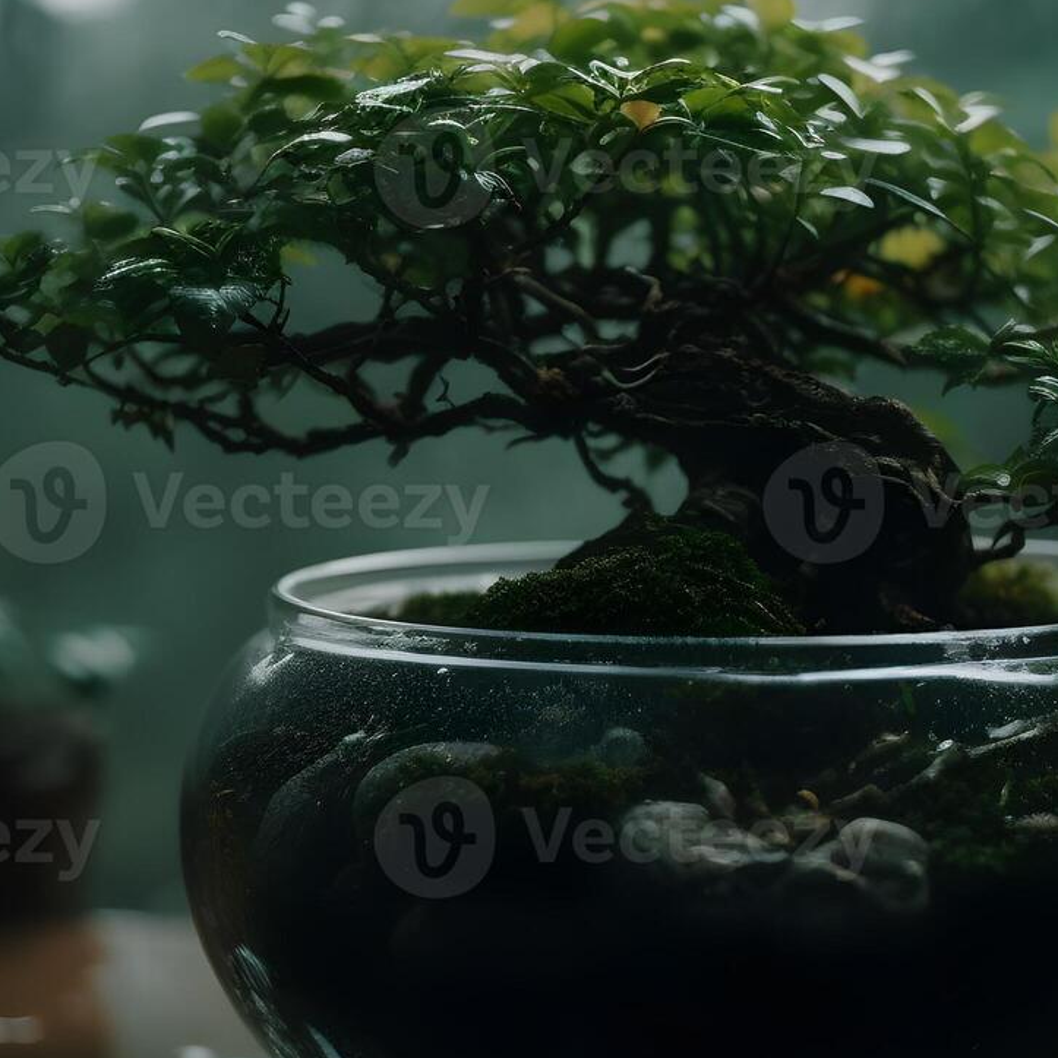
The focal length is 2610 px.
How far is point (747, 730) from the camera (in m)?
0.494
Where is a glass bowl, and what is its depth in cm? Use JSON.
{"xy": [744, 875], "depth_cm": 47.9}
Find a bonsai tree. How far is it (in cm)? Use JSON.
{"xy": [656, 289], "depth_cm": 58.3}
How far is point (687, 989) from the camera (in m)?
0.480
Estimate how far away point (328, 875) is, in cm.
50.2
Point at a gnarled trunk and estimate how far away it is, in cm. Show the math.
Position in the image: (809, 483)
Edge pixels: (641, 370), (959, 586)
Size in the image = √((959 - 641)² + (586 - 370)²) = 384 px
Real size ≈ 8.2 cm
Depth = focal length × real size / size in the image = 2610 × 8.2 / 384 = 55.7 cm
